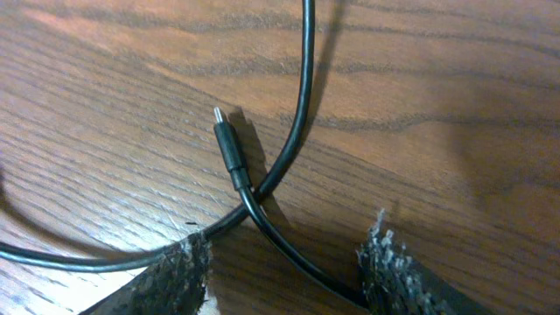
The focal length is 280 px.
- Determine the distance from the surface at [319, 168] to the surface at [363, 214]. In cm, please.
- 2.3 cm.
- What's the depth to the surface at [357, 192]? In cm, please.
- 10.4 cm.
- How far is the surface at [82, 90] away from the surface at [357, 192]? In cm, please.
- 12.5 cm.
